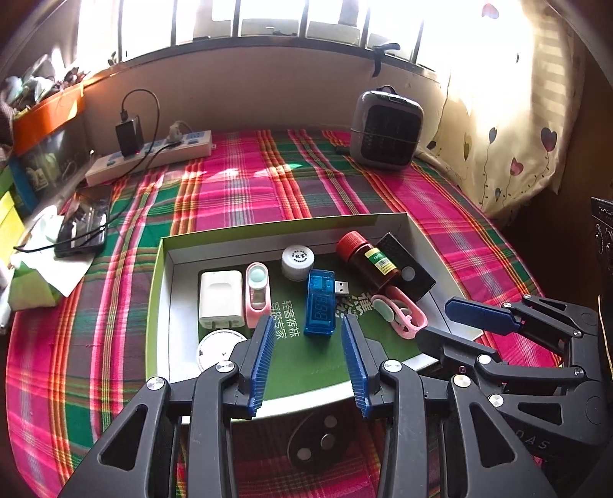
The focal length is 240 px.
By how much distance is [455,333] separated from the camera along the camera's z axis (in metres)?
0.177

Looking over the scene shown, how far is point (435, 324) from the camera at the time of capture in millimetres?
187

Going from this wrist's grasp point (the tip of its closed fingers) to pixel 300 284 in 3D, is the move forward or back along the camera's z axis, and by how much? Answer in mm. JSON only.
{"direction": "forward", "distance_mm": 71}

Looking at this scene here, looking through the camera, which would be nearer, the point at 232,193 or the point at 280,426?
the point at 280,426

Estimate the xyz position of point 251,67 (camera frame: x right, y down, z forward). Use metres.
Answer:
(-0.114, -0.401, 0.360)

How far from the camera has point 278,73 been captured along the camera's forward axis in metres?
0.381

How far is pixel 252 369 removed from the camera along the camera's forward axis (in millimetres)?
78

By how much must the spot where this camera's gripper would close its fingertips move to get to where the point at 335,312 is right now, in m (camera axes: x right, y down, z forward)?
(0.024, 0.007, 0.057)

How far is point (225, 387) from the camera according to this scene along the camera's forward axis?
70 mm

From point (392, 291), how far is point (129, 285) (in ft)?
0.788

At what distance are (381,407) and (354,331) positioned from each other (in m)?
0.042

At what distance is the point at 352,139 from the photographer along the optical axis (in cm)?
35.2

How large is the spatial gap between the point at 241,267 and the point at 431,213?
27.6 cm

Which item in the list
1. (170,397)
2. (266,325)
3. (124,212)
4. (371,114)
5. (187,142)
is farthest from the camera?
(187,142)

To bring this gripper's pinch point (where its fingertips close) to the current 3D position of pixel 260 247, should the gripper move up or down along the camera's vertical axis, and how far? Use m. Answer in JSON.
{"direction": "up", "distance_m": 0.046}

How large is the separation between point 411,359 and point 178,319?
189 millimetres

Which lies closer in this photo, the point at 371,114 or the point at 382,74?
the point at 371,114

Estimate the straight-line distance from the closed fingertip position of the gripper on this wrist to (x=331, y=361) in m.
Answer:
0.053

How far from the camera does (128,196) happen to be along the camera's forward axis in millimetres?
266

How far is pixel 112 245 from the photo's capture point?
0.205 m

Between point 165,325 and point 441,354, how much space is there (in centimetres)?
18.9

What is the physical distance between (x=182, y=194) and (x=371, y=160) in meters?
0.296

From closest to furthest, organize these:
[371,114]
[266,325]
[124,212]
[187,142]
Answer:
1. [266,325]
2. [124,212]
3. [371,114]
4. [187,142]

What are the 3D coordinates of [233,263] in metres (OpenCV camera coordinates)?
(-0.066, 0.003, 0.207)

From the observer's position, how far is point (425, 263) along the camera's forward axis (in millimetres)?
214

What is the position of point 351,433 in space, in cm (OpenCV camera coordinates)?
(3.0, 11.4, 12.4)

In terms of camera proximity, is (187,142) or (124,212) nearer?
(124,212)
